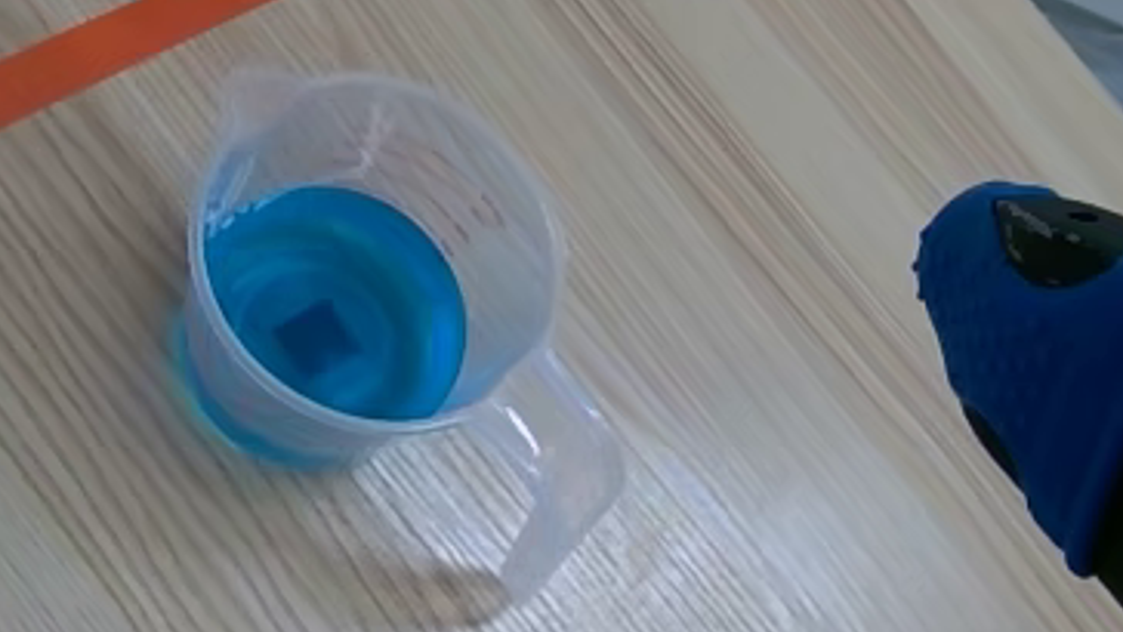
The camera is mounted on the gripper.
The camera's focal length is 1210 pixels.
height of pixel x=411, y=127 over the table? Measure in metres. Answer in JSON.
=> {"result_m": 0.077}
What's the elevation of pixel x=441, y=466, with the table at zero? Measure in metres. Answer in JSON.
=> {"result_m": 0.000}
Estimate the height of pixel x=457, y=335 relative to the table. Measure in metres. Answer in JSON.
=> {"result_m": 0.033}
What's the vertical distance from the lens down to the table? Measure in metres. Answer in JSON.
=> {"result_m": 0.352}
